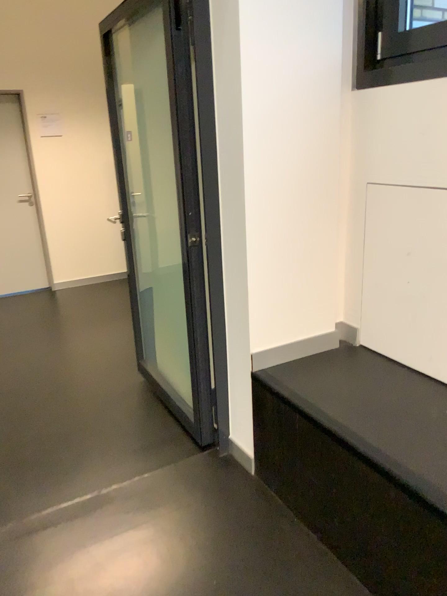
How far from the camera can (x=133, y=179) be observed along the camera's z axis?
2.73m

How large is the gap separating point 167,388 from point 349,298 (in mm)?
1170

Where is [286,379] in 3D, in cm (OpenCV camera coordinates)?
(25, 34, 191)

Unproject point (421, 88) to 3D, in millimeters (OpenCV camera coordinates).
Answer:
(677, -691, 1680)

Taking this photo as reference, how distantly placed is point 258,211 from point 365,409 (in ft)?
2.60

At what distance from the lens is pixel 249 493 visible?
78.6 inches

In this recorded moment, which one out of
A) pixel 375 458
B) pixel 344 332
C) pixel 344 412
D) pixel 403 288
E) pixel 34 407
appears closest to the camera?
pixel 375 458

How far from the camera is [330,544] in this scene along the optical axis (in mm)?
1681

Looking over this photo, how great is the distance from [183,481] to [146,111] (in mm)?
1767

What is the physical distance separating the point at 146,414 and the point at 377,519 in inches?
61.2

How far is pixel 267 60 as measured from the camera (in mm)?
1692

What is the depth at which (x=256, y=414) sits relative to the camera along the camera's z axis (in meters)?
2.04

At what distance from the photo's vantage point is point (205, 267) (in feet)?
6.85

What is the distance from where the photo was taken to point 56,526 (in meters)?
1.90

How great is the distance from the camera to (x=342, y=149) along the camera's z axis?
1.97 meters

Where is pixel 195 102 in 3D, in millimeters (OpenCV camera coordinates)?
(-105, -734, 1915)

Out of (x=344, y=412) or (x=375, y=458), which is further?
(x=344, y=412)

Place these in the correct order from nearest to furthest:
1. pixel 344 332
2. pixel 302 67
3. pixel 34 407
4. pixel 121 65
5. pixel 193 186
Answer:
pixel 302 67
pixel 193 186
pixel 344 332
pixel 121 65
pixel 34 407

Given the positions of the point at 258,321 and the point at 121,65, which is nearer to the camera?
the point at 258,321

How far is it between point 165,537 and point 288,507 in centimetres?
48

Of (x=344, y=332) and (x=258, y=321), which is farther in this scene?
(x=344, y=332)

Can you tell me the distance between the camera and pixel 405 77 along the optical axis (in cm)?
174

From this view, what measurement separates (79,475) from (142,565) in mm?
667
